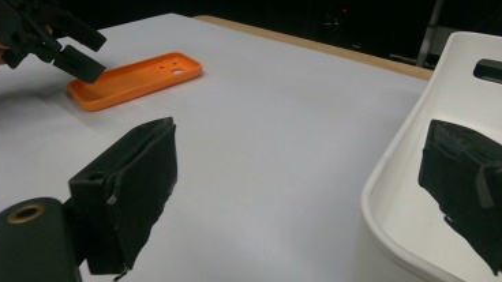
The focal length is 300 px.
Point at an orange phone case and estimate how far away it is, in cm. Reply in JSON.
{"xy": [137, 79], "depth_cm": 38.4}
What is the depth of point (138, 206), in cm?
7.0
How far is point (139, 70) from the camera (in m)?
0.408
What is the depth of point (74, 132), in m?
0.289
